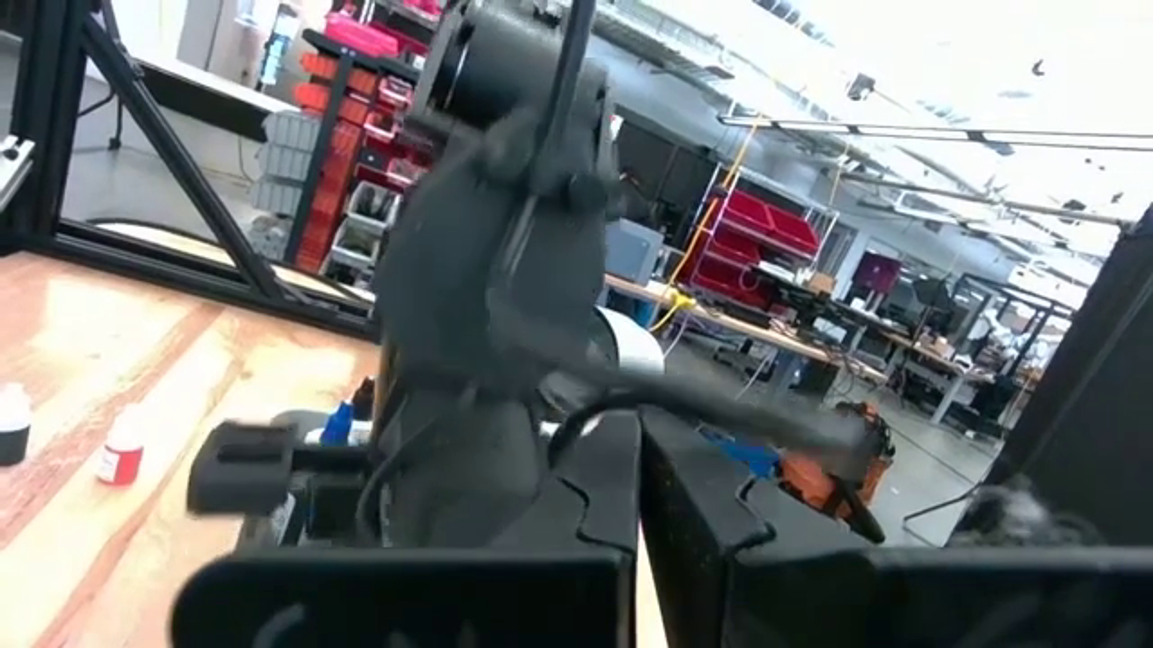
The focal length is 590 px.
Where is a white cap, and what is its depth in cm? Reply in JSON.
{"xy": [13, 396], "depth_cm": 33.0}
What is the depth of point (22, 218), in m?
0.552
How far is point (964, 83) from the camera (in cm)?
409.1
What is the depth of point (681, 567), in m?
0.074
